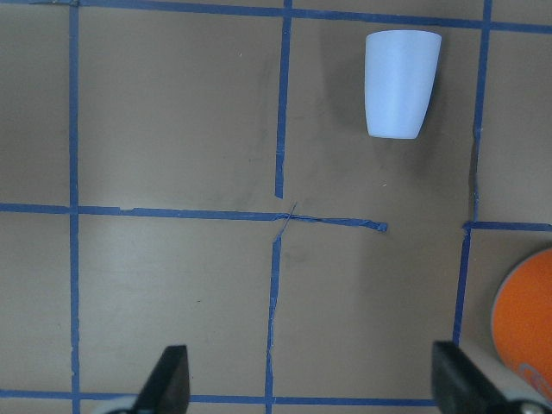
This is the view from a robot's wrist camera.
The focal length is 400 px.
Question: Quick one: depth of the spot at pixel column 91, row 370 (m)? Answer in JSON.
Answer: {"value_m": 0.501}

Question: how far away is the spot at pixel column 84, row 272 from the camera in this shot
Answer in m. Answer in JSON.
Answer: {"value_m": 0.487}

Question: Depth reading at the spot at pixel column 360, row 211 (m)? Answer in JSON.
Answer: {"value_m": 0.490}

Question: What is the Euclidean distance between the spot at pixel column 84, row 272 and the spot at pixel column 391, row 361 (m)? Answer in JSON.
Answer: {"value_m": 0.400}

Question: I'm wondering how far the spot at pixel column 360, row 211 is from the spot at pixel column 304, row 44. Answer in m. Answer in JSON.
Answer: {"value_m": 0.208}

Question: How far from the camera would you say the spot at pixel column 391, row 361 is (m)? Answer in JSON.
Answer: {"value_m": 0.514}

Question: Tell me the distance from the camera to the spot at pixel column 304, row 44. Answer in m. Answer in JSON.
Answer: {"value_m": 0.465}

